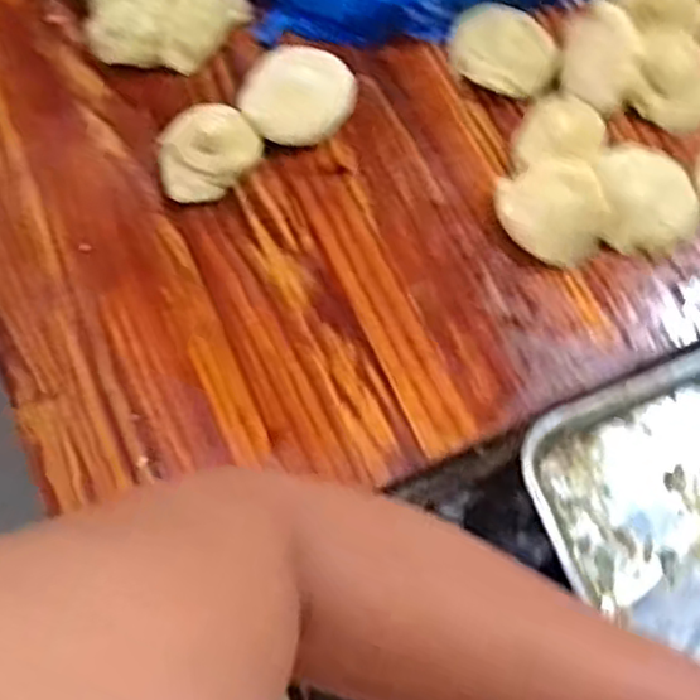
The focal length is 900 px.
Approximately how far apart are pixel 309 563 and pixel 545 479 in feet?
1.17

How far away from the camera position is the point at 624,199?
0.66 meters

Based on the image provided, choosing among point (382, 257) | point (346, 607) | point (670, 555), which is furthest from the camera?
point (382, 257)

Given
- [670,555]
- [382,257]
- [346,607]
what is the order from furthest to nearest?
[382,257]
[670,555]
[346,607]

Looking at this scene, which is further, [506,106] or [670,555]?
[506,106]

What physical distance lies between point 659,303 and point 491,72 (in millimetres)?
234

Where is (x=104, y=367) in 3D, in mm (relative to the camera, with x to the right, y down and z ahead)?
(-181, 12, 673)

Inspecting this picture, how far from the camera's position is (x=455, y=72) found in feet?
2.41

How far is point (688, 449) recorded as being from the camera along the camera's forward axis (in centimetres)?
65.1

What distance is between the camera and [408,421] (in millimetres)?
649

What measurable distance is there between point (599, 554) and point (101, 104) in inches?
20.77

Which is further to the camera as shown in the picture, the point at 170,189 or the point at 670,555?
the point at 170,189

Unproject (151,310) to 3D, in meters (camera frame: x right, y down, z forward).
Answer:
(-0.150, -0.030, 0.687)

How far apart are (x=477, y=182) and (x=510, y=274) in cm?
8.1

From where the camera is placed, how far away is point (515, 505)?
0.67m

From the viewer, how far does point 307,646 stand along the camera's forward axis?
0.32 m

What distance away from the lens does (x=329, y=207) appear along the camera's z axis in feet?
2.32

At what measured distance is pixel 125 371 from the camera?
67.1 centimetres

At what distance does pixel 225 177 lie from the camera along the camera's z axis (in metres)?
0.70

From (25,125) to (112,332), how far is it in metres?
0.20

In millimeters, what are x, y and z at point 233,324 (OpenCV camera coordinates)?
(-87, -19, 681)

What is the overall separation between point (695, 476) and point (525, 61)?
353 mm
